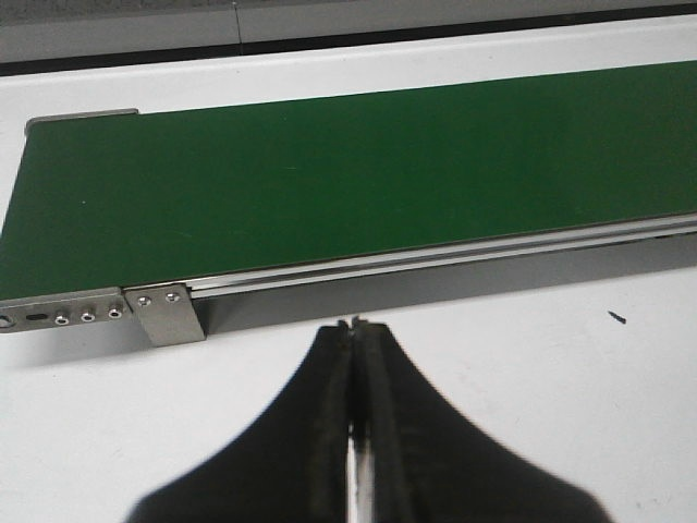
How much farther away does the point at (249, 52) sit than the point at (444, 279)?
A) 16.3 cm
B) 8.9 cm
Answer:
A) 16.3 cm
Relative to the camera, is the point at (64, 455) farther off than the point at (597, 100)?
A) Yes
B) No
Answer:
B) No
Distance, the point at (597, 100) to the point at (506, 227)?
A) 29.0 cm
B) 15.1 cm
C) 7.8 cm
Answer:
B) 15.1 cm
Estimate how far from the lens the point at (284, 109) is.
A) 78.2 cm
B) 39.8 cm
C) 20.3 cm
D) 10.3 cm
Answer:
B) 39.8 cm
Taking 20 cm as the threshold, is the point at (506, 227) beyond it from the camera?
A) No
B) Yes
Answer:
B) Yes
